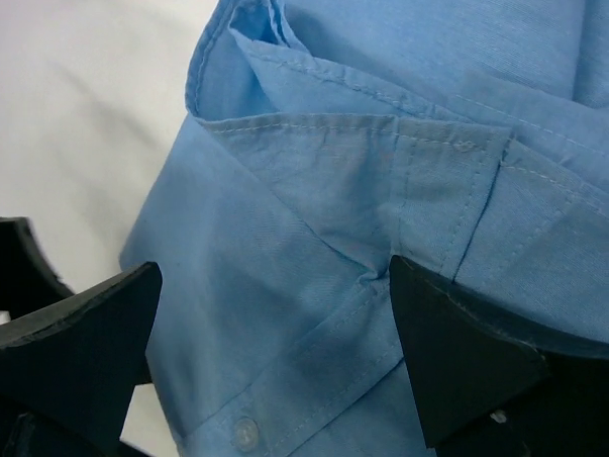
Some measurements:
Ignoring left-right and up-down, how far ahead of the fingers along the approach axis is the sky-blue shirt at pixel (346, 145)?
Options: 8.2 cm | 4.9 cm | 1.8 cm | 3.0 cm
3.0 cm
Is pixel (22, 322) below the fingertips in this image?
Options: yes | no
yes
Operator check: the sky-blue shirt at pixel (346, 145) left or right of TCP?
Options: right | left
right
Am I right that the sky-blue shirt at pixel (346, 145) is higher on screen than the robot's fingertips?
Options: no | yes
yes
